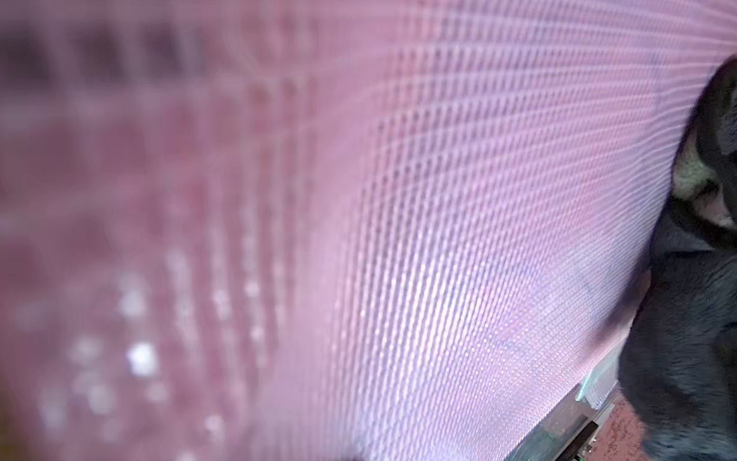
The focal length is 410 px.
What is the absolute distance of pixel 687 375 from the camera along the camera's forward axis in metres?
0.215

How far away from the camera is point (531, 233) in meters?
0.099

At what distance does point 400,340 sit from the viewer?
0.266 ft

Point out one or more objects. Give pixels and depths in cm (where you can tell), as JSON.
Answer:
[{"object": "dark grey cloth", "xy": [720, 281], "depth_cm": 20.1}, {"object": "pink mesh", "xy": [405, 185]}]

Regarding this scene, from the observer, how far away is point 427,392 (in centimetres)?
10.0

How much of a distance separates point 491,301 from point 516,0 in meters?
0.065

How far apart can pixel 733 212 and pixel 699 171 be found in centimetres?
2.3

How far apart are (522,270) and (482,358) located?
0.027 m

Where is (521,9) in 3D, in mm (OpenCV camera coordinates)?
(21, -28, 60)

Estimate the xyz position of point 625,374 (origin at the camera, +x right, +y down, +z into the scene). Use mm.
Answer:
(156, 82, 247)

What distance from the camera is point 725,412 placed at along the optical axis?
20.8 centimetres

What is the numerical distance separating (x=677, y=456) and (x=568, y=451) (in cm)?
28.3

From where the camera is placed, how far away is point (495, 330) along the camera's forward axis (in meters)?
0.116

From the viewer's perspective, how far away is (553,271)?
0.430ft

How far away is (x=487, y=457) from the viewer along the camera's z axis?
0.555 ft
